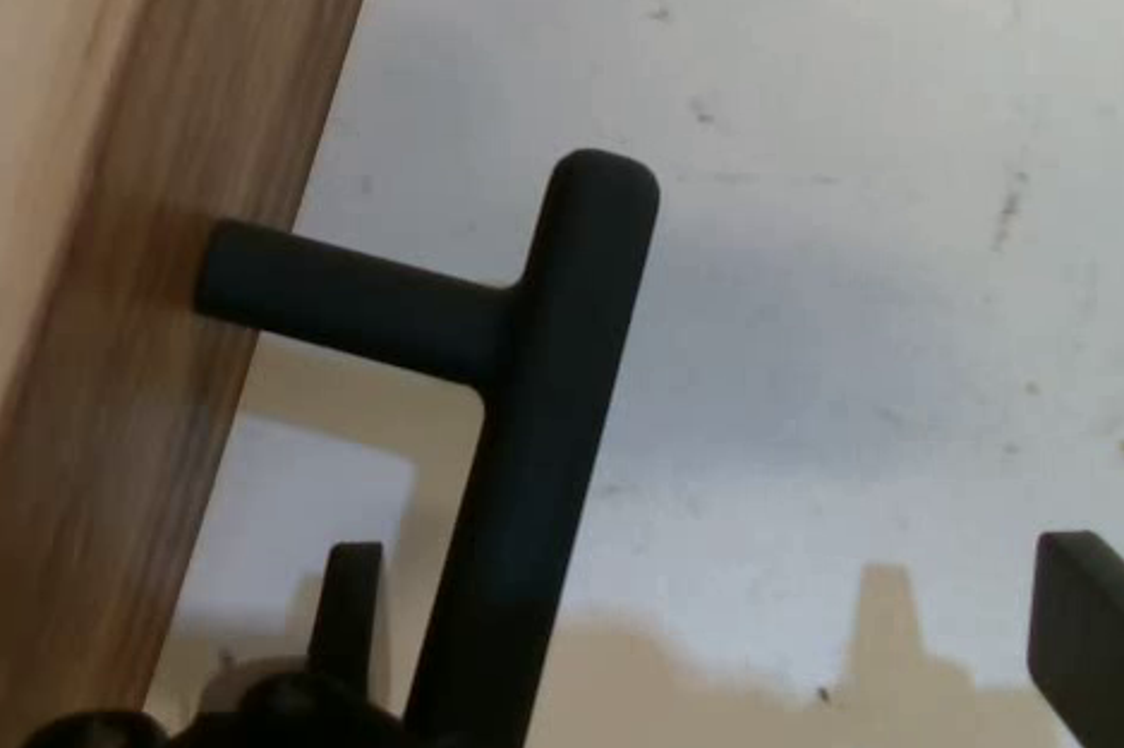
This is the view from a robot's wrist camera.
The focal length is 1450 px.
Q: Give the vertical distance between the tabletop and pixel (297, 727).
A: 12.1 centimeters.
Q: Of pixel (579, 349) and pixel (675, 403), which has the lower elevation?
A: Pixel (675, 403).
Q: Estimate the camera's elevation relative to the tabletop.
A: 24.8 centimeters.
